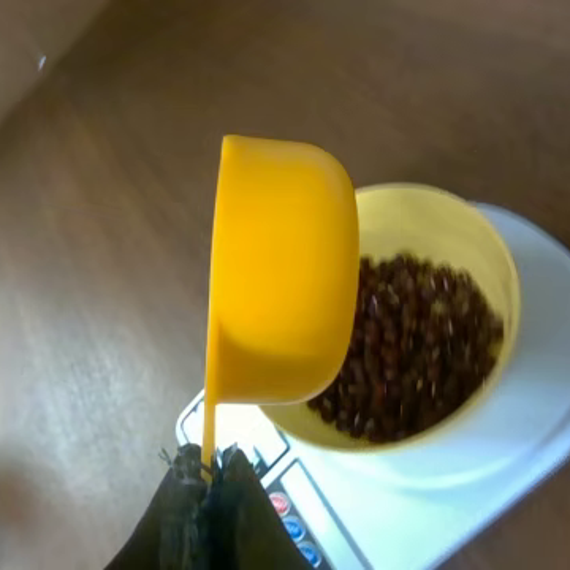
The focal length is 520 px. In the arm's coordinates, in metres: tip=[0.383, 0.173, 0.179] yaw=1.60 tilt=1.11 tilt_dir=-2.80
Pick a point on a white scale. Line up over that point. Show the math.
White scale: at (379, 512)
Going straight down, the gripper lands at: (440, 566)
Gap right in the image ≈ -0.016 m
Gap up in the image ≈ 0.020 m
Image right, in the arm's axes = (cos(yaw), sin(yaw)) = (cos(1.60), sin(1.60)) = (-0.029, 1.000)
Image up, in the arm's axes = (-sin(yaw), cos(yaw)) = (-1.000, -0.029)
Move = gap right × image right + gap up × image up = -0.016 × (-0.029, 1.000) + 0.020 × (-1.000, -0.029) = (-0.020, -0.017) m
Target = tip + move = (0.383, 0.173) + (-0.020, -0.017) = (0.363, 0.156) m
Length of the move = √((-0.020)² + (-0.017)²) = 0.026 m
Already lined up (within 0.02 m)? 0.026 ≥ 0.02, so no
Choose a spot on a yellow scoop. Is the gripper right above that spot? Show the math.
Yellow scoop: at (284, 224)
Going straight down, the gripper lands at: (440, 566)
Gap right in the image ≈ 0.022 m (measured in the arm's xy plane; from this camera angle, the point appears left of the landing spot)
Gap up in the image ≈ 0.042 m
Image right, in the arm's axes = (cos(yaw), sin(yaw)) = (cos(1.60), sin(1.60)) = (-0.029, 1.000)
Image up, in the arm's axes = (-sin(yaw), cos(yaw)) = (-1.000, -0.029)
Move = gap right × image right + gap up × image up = 0.022 × (-0.029, 1.000) + 0.042 × (-1.000, -0.029) = (-0.043, 0.021) m
Target = tip + move = (0.383, 0.173) + (-0.043, 0.021) = (0.340, 0.194) m
Length of the move = √((-0.043)² + 0.021²) = 0.048 m
Lined up (within 0.02 m)? 0.048 ≥ 0.02, so no
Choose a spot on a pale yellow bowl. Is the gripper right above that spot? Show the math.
Pale yellow bowl: at (418, 220)
Going straight down, the gripper lands at: (440, 566)
Gap right in the image ≈ 0.036 m (measured in the arm's xy plane; from this camera angle, the point appears left of the landing spot)
Gap up in the image ≈ 0.130 m
Image right, in the arm's axes = (cos(yaw), sin(yaw)) = (cos(1.60), sin(1.60)) = (-0.029, 1.000)
Image up, in the arm's axes = (-sin(yaw), cos(yaw)) = (-1.000, -0.029)
Move = gap right × image right + gap up × image up = 0.036 × (-0.029, 1.000) + 0.130 × (-1.000, -0.029) = (-0.131, 0.032) m
Target = tip + move = (0.383, 0.173) + (-0.131, 0.032) = (0.252, 0.205) m
Length of the move = √((-0.131)² + 0.032²) = 0.135 m
Lined up (within 0.02 m)? 0.135 ≥ 0.02, so no
